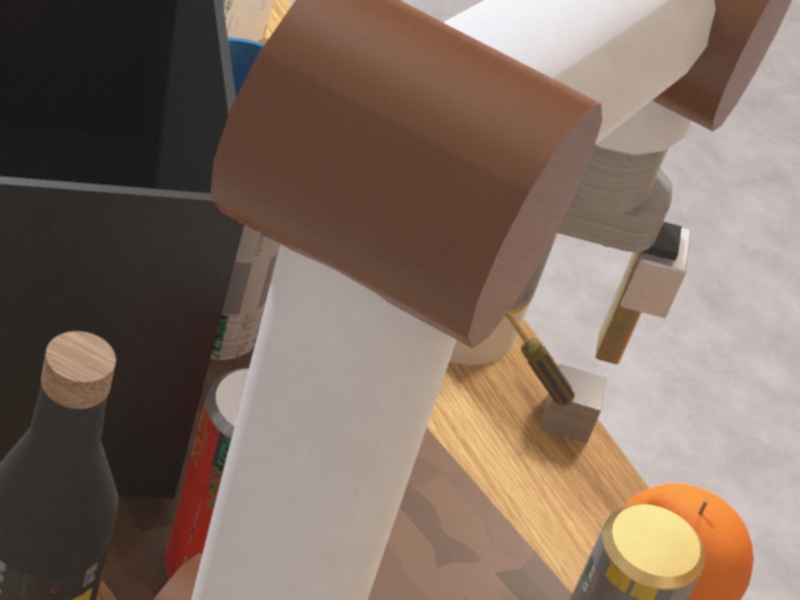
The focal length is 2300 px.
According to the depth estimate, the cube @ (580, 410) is 134.1 cm from the camera.
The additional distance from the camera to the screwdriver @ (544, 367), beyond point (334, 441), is 41.2 cm.
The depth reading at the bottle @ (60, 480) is 102.1 cm.
